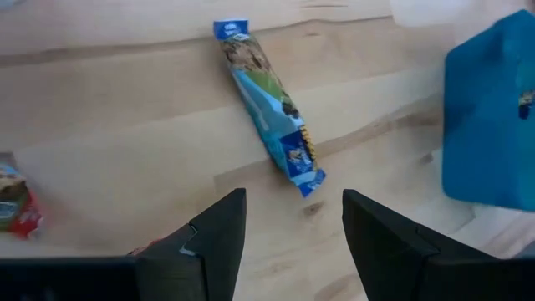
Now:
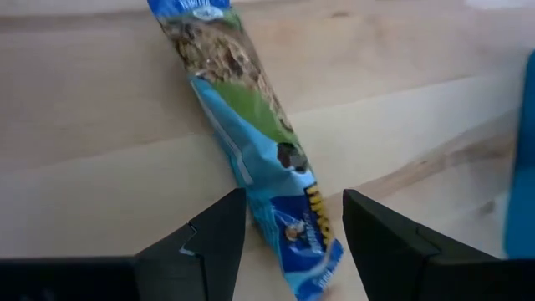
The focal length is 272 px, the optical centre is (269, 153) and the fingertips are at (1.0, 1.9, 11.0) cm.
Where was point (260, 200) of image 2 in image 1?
[273, 140]
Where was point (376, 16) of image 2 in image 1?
[336, 34]
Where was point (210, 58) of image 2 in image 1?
[244, 59]
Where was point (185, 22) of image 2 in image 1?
[231, 42]
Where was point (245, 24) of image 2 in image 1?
[259, 42]
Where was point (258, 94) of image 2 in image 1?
[270, 77]
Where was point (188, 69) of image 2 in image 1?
[232, 66]
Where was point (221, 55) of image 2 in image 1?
[249, 57]
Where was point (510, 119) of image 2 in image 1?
[436, 99]
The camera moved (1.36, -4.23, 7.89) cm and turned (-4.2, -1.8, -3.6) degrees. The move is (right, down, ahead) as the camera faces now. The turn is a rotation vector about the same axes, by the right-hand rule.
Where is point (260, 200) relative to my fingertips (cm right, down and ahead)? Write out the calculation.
In image 1: (273, 140)
Lens distortion: small
Without the rotation = (273, 140) rotated by (4.2, 1.8, 3.6) degrees = (283, 120)
Disparity in y = 120 − 200 = -80 px
Pixels from centre = 120 − 153 = -33 px
Depth = (focal length × move down − pixels from centre × move ahead) ÷ disparity = (272 × (-4.23) − (-33) × 7.89) ÷ (-80) = (-1150.56 − (-260.37)) ÷ (-80) = -890.19 ÷ (-80) = 11.1 cm
Right of the camera = (x − centre x) × depth ÷ focal length = (260 − 269) × 11.1 ÷ 272 = -0.4 cm
Down from the camera = (y − centre y) × depth ÷ focal length = (200 − 153) × 11.1 ÷ 272 = 1.9 cm
Offset = (right, down, depth) − fingertips = (-0.4, 1.9, 11.1) − (1.0, 1.9, 11.0) = (-1.4, 0.0, 0.1) cm
Between the fingers? yes
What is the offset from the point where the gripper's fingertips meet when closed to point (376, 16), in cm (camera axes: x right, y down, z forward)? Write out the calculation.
In image 1: (336, 34)
Lens distortion: small
Without the rotation = (336, 34) rotated by (4.2, 1.8, 3.6) degrees = (356, 13)
Disparity in x = 356 − 376 = -20 px
Pixels from centre = 356 − 269 = 87 px
Depth = (focal length × move right − pixels from centre × move ahead) ÷ disparity = (272 × 1.36 − 87 × 7.89) ÷ (-20) = (369.92 − 686.43) ÷ (-20) = -316.51 ÷ (-20) = 15.8 cm
Right of the camera ≈ 6.3 cm
Down from the camera ≈ -8.1 cm
Offset = (right, down, depth) − fingertips = (6.3, -8.1, 15.8) − (1.0, 1.9, 11.0) = (5.3, -10.0, 4.8) cm
Between the fingers? no
